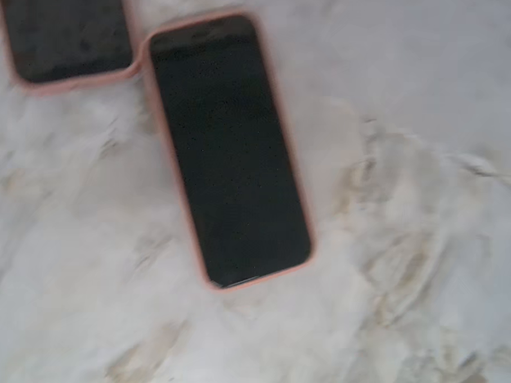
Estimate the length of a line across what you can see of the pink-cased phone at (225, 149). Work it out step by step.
Real size ≈ 7.4 cm
Edge pixels: (171, 163), (290, 133)
Size in pixels = √((290 − 171)² + (163 − 133)²) = 123 px
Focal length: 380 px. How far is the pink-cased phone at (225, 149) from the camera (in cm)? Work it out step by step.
Distance from the camera = focal length × real size ÷ size in pixels = 380 × 7.4 ÷ 123 = 22.9 cm
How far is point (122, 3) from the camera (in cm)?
21.8
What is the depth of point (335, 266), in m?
0.244
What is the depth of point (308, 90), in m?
0.244
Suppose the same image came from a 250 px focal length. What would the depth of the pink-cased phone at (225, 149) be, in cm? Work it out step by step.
Distance from the camera = focal length × real size ÷ size in pixels = 250 × 7.4 ÷ 123 = 15.0 cm
